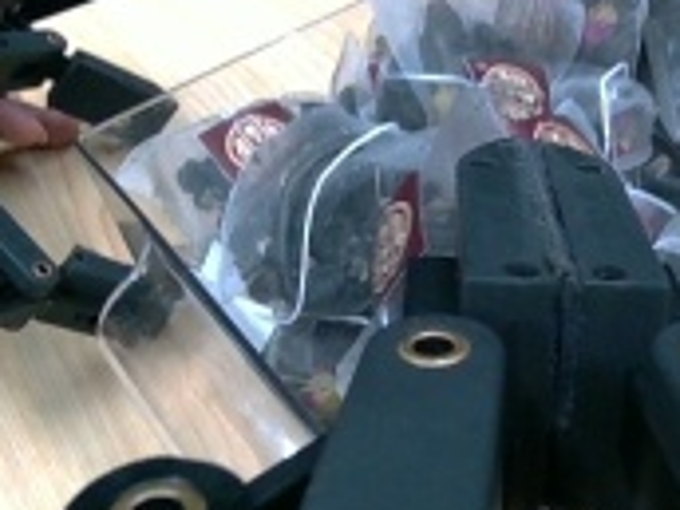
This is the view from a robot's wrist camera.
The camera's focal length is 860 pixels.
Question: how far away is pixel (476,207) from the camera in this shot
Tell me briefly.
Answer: The range from the camera to pixel (476,207) is 0.099 meters.

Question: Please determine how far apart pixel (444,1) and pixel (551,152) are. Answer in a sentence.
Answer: The direct distance between pixel (444,1) and pixel (551,152) works out to 0.070 meters.

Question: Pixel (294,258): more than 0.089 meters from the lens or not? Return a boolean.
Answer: True

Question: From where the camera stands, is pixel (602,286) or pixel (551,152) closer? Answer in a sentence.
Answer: Between pixel (602,286) and pixel (551,152), the one more in the foreground is pixel (602,286).

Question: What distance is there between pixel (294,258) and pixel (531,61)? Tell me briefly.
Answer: The distance separating pixel (294,258) and pixel (531,61) is roughly 0.070 meters.

